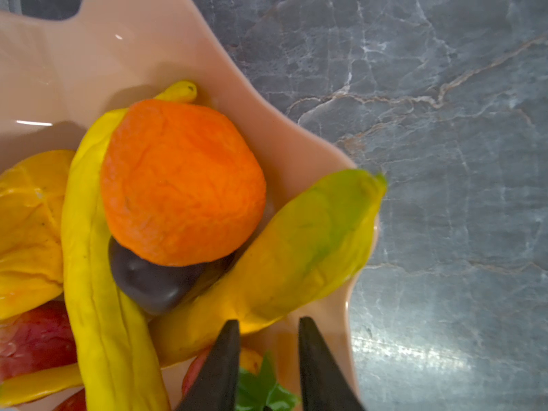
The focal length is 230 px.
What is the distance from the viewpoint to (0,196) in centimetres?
10.3

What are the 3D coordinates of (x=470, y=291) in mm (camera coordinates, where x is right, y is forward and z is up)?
(116, 143, -48)

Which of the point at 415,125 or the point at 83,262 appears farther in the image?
the point at 415,125

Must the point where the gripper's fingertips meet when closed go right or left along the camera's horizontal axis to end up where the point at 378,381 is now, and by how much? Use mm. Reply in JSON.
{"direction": "right", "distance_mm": 76}

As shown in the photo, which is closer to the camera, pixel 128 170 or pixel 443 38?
pixel 128 170

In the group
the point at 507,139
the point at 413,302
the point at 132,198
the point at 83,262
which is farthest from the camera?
the point at 413,302

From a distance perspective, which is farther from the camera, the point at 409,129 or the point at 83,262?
the point at 409,129

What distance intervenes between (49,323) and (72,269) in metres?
0.040

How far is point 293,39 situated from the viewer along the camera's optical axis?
0.422ft

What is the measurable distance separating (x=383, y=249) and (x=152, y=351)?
141 mm

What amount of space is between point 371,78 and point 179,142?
0.354 feet

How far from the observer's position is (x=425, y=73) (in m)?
0.125

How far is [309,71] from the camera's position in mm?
131

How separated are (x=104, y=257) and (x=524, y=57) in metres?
0.225

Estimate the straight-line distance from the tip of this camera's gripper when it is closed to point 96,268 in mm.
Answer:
84

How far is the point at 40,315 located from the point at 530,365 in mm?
282

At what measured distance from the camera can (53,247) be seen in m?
0.111

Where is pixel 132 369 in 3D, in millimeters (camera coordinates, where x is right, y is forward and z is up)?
(-69, 110, -75)

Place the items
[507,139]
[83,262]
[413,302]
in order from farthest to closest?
1. [413,302]
2. [507,139]
3. [83,262]

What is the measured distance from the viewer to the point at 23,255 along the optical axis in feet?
0.344

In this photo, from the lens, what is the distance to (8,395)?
0.310ft

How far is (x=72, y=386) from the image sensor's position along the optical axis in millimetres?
108

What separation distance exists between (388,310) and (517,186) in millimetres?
95

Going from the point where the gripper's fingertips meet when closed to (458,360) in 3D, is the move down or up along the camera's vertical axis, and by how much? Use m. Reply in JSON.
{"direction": "down", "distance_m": 0.042}

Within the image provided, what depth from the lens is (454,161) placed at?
131 mm

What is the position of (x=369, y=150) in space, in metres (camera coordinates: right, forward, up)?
(0.054, 0.135, 0.030)

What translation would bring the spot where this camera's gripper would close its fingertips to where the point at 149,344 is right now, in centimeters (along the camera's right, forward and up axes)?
(-6.1, 2.3, -1.9)
